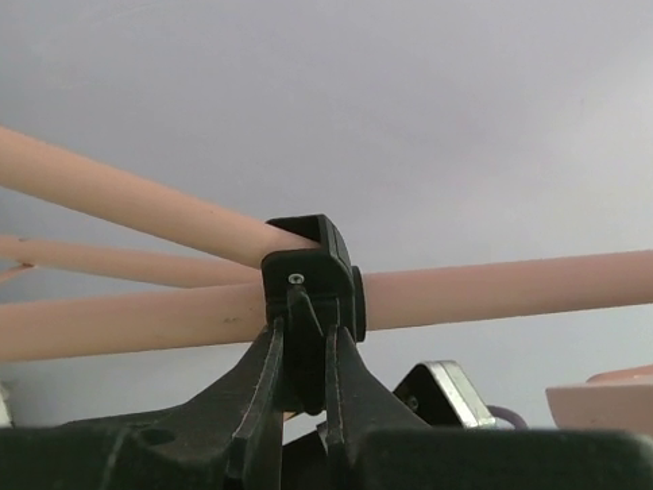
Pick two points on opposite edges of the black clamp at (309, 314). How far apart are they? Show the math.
Physical size ≈ 3.1 cm
Edge pixels: (267, 319), (365, 308)
Apparent size = √((365 - 267)² + (319 - 308)²) = 99 px
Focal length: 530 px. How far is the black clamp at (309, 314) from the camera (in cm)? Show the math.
Distance from the camera = focal length × physical size / apparent size = 530 × 3.1 / 99 = 16.6 cm
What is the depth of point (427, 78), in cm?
45.9
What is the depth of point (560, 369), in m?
0.57
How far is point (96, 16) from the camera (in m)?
0.42
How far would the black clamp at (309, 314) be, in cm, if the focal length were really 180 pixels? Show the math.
Distance from the camera = focal length × physical size / apparent size = 180 × 3.1 / 99 = 5.6 cm
